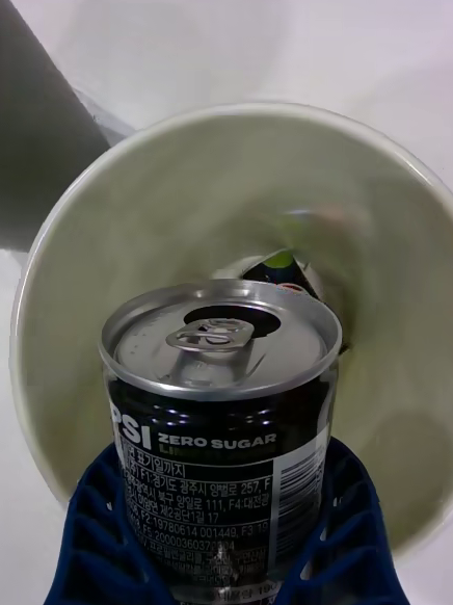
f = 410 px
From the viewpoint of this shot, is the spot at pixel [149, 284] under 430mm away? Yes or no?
Yes

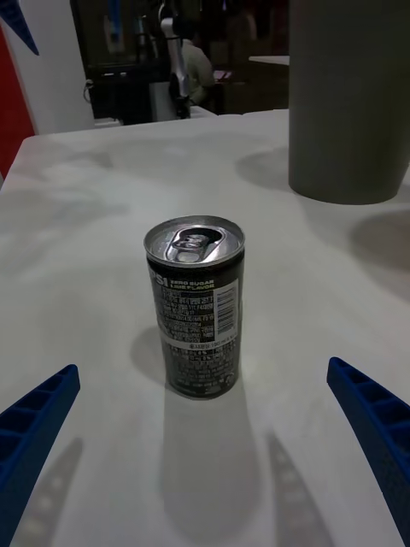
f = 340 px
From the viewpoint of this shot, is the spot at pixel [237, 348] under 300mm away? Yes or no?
Yes

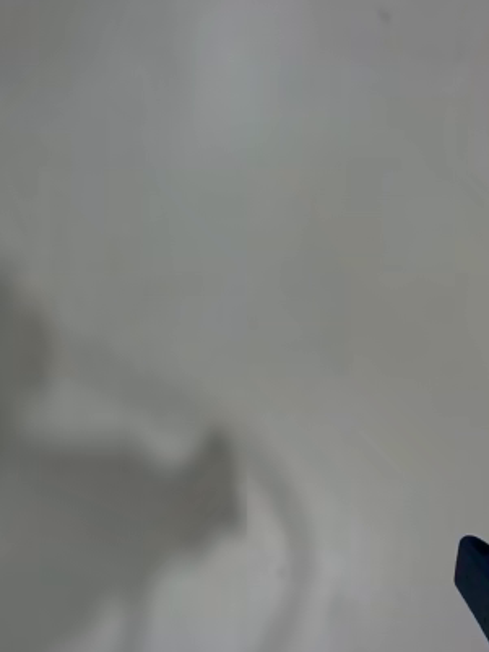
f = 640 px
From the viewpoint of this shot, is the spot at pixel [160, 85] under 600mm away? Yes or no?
Yes

